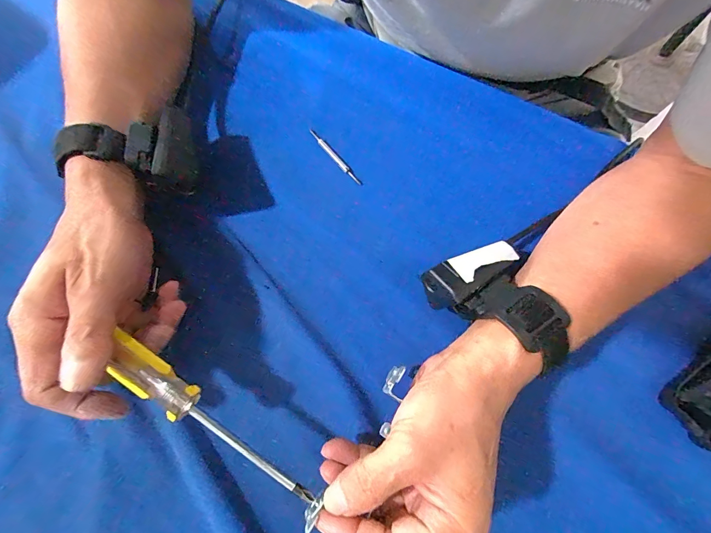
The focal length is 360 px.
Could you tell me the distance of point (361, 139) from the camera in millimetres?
378

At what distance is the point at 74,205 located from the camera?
232 mm

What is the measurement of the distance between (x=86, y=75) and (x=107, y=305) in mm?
178

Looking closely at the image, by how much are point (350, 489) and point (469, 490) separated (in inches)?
2.46

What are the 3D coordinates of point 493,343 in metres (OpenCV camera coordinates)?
(0.085, 0.048, 0.221)

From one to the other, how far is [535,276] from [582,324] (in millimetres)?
44

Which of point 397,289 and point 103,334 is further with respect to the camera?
point 397,289

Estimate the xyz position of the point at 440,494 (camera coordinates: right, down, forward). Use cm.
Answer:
(4.4, 12.0, 18.7)

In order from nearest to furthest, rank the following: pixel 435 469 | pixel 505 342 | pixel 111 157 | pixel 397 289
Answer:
pixel 435 469
pixel 505 342
pixel 111 157
pixel 397 289

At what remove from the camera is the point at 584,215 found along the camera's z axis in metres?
0.27

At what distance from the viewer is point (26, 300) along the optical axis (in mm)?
195

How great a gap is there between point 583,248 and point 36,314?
13.36 inches

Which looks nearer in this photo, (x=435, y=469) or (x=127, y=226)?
(x=435, y=469)

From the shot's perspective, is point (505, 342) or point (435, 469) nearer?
point (435, 469)

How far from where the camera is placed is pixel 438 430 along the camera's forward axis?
7.47 inches

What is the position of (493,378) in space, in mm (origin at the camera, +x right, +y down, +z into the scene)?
(80, 66, 209)

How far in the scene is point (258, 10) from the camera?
1.173 ft

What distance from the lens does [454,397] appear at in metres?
0.20

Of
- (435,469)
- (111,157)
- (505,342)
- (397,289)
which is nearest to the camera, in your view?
(435,469)

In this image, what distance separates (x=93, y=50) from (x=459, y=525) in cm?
39.0

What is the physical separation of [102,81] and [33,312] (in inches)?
7.01

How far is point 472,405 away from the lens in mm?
196

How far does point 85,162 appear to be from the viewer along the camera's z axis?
0.789ft
